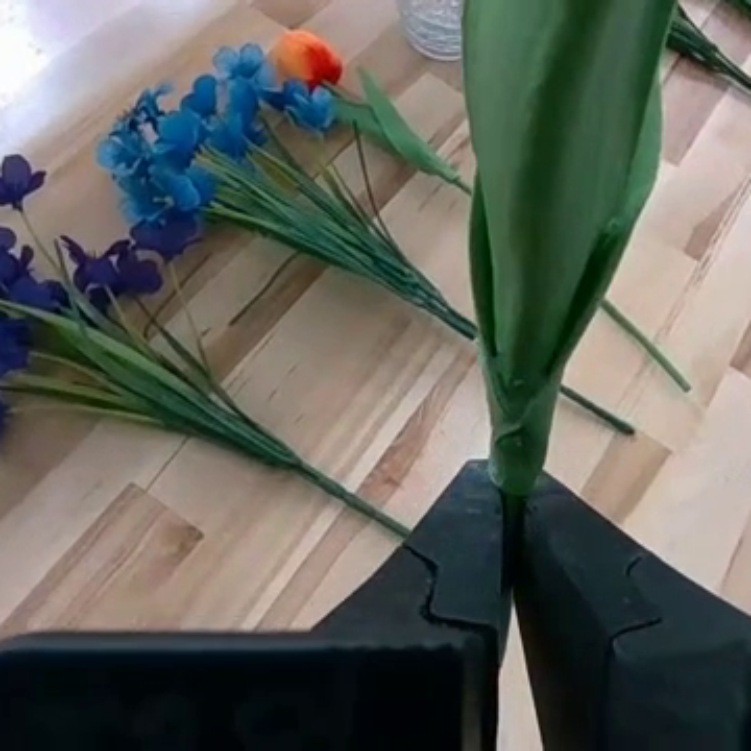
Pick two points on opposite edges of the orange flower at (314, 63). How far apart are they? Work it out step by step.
Physical span ~ 4.3 cm
Opposite edges: (276, 44), (340, 76)
Span in the image = sqrt((340 - 276)**2 + (76 - 44)**2) = 72 px
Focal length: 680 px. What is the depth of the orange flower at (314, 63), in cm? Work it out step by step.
Distance = focal length * physical span / span in the image = 680 * 4.3 / 72 = 40.6 cm
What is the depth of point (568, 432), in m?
0.360
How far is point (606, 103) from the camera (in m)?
0.076
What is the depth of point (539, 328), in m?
0.087
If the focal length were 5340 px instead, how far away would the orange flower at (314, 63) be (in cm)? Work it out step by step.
Distance = focal length * physical span / span in the image = 5340 * 4.3 / 72 = 318.9 cm
